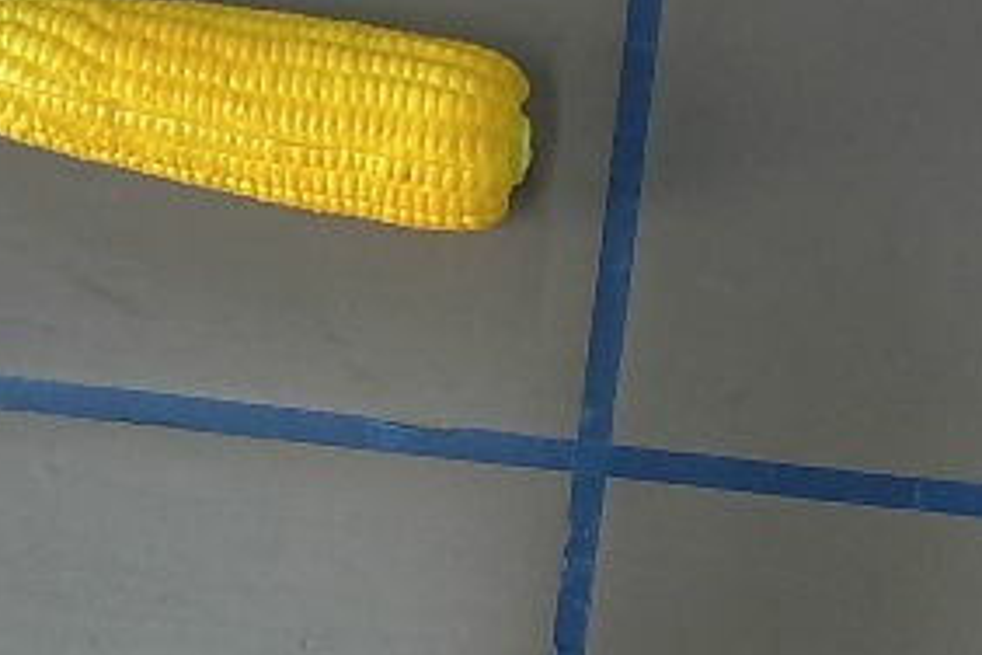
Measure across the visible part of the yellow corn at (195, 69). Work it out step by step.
Physical size ≈ 4.6 cm
Edge pixels: (178, 178), (206, 6)
Size in the image = sqrt((206 - 178)^2 + (178 - 6)^2) = 174 px
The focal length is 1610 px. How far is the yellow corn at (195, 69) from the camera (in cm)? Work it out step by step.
Distance = focal length * physical size / size in the image = 1610 * 4.6 / 174 = 42.6 cm
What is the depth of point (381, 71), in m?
0.425
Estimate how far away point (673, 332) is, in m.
0.475
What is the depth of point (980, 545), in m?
0.483
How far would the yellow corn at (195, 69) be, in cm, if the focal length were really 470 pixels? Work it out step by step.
Distance = focal length * physical size / size in the image = 470 * 4.6 / 174 = 12.4 cm
